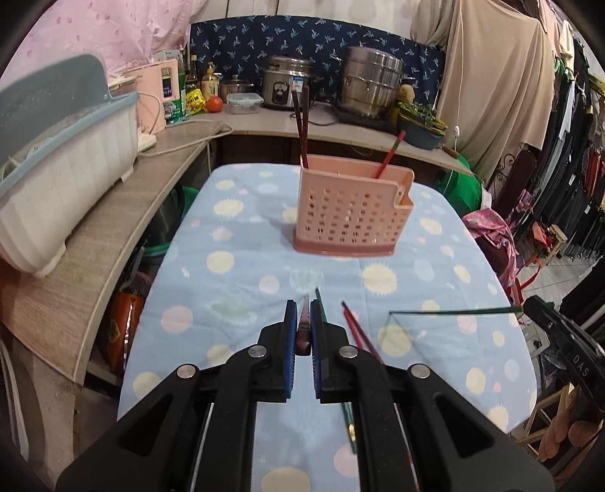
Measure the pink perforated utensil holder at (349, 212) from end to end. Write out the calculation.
True span: about 15.9 cm
Endpoints: (349, 255), (360, 160)
Apparent span = sqrt((360 - 349)^2 + (255 - 160)^2) = 96 px
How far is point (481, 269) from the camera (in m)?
0.408
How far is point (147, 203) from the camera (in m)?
0.335
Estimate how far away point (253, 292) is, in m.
0.322
